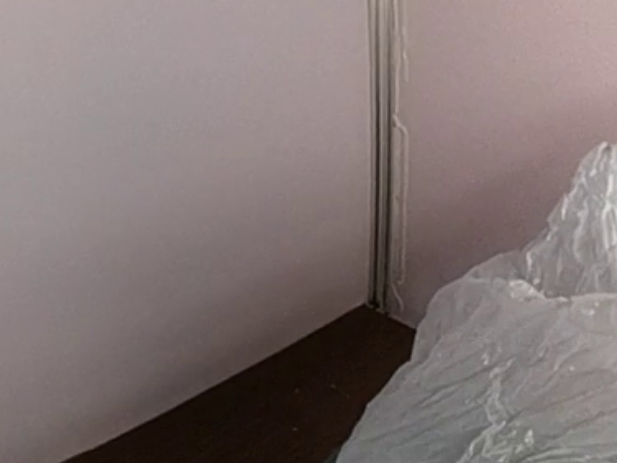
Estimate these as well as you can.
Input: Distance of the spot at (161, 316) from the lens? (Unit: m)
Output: 0.762 m
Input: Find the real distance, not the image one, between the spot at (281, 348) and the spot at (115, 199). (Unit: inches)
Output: 16.9 in
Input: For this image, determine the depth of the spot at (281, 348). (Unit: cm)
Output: 95.6 cm
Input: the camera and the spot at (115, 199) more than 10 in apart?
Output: yes
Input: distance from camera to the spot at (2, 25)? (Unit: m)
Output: 0.507 m
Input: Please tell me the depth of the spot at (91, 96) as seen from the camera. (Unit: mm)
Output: 606 mm
